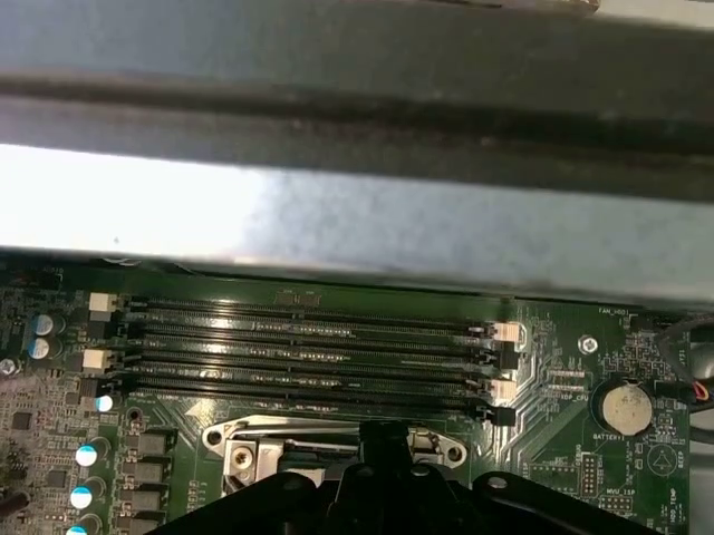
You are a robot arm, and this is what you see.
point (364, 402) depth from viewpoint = 17.2 cm
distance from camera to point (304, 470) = 16.4 cm
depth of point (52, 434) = 16.9 cm
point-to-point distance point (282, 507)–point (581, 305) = 14.2 cm
